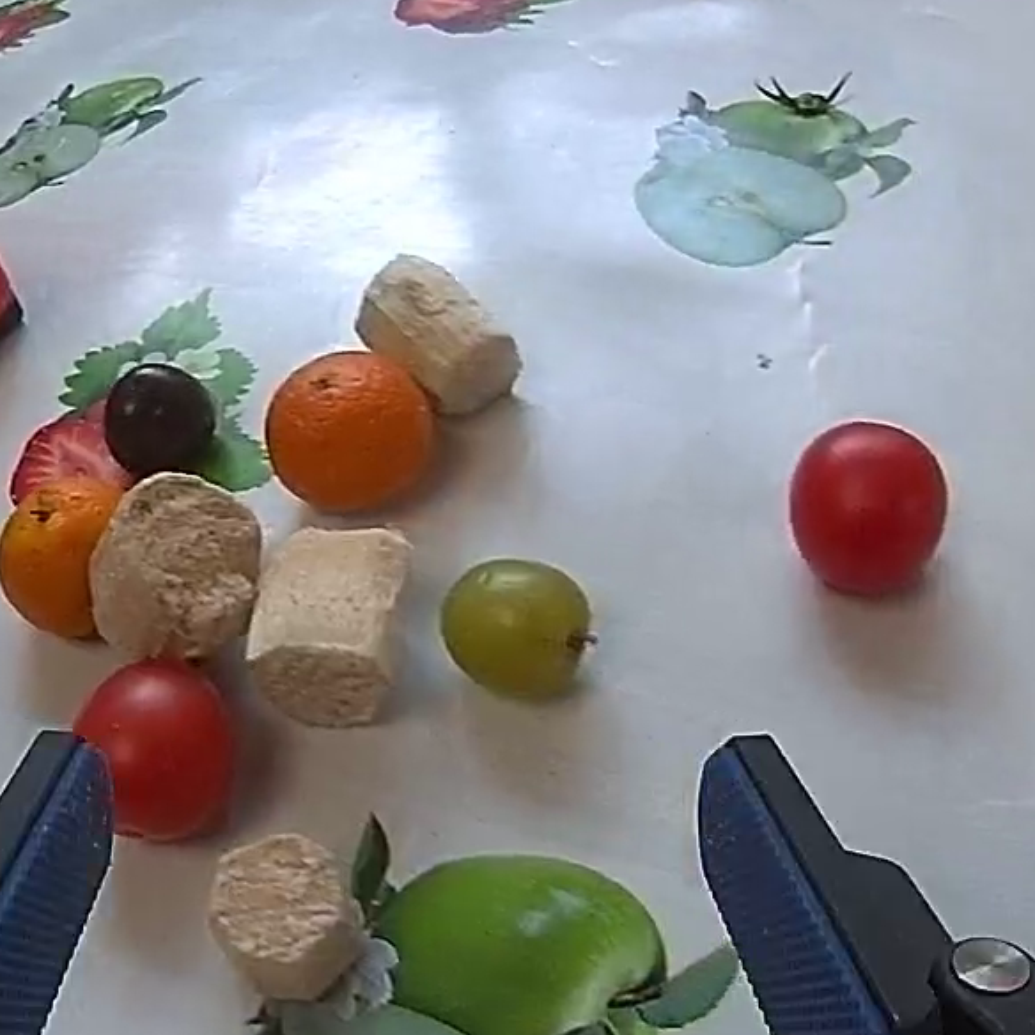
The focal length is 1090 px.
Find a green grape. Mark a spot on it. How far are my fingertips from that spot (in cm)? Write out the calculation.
Where the fingertips would meet: pixel (408, 768), depth ~ 12.9 cm
Green grape: pixel (513, 619), depth ~ 19.5 cm
Forward = object depth - fingertip depth = 19.5 - 12.9 = 6.6 cm
Right of the fingertips ~ 1.9 cm
Down from the fingertips ~ -0.9 cm
Distance = sqrt(forward**2 + right**2 + down**2) = sqrt(6.6**2 + 1.9**2 + (-0.9)**2) = 6.9 cm
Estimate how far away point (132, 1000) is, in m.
0.18
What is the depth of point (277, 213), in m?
0.34
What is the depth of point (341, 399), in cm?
22.9
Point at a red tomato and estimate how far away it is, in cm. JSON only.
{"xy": [867, 498], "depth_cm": 18.9}
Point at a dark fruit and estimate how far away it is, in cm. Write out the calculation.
Location: (158, 419)
Edge pixels: (102, 426), (214, 408)
Size in the image = sqrt((214 - 102)**2 + (426 - 408)**2) = 113 px
Actual size ~ 2.8 cm
Distance from the camera = focal length * actual size / size in the image = 1090 * 2.8 / 113 = 27.0 cm
